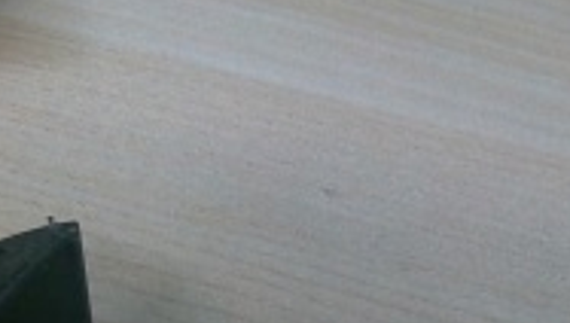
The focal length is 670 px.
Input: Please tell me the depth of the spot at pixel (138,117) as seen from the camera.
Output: 12.0 cm.
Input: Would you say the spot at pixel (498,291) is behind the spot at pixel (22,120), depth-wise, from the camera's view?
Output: No.
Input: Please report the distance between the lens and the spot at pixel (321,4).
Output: 13.0 cm.
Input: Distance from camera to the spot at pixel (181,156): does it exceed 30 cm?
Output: No.
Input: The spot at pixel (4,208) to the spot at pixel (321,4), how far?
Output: 6.7 cm.
